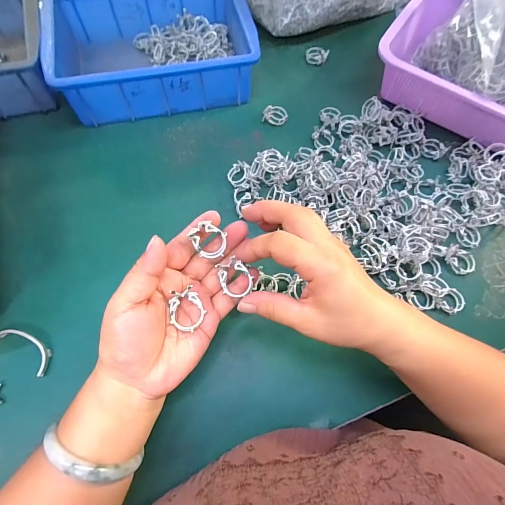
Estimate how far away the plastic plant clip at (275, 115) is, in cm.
41.9
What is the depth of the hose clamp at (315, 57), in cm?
46.5
